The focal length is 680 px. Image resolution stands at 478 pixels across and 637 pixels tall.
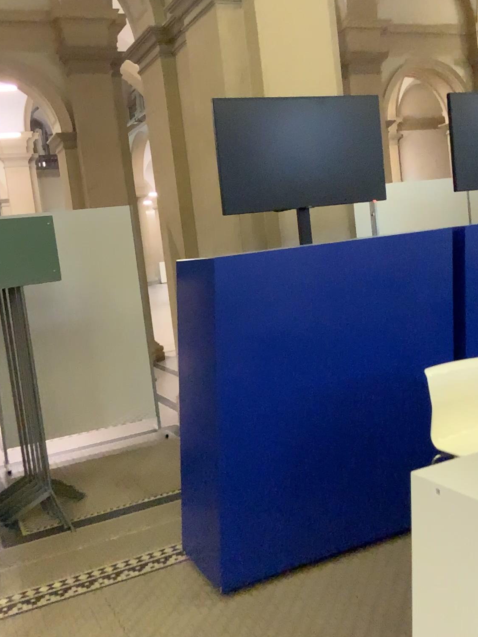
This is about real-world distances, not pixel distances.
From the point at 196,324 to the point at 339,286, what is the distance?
685 millimetres

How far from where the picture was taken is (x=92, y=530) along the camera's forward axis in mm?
3839

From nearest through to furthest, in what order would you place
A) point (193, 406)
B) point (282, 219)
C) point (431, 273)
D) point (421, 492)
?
point (421, 492), point (193, 406), point (431, 273), point (282, 219)

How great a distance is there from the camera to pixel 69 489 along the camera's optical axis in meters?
4.40

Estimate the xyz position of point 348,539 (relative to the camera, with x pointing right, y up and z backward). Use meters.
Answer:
(0.52, -1.04, -3.22)

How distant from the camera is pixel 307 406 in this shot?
121 inches

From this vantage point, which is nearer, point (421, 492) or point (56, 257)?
point (421, 492)

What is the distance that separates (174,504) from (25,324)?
1503mm

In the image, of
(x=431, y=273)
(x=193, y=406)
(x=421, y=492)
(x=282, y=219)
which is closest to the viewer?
(x=421, y=492)

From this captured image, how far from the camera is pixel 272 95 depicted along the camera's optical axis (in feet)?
14.0

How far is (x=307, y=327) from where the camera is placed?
305cm

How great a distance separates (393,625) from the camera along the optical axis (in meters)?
2.62

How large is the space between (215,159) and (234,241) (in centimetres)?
124

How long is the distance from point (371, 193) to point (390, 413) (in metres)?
1.11

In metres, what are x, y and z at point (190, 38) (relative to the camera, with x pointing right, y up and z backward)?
(-0.32, 1.86, -4.42)

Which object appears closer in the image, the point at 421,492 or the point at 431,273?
the point at 421,492

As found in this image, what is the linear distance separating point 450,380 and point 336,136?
147 centimetres

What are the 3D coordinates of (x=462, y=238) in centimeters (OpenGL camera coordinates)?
(115, 41, -344)

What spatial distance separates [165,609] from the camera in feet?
9.59

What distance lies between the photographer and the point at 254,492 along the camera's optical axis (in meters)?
2.99

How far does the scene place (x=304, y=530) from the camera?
10.2 ft

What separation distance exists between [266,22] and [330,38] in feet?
1.59

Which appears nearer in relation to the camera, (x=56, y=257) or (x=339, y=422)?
(x=339, y=422)
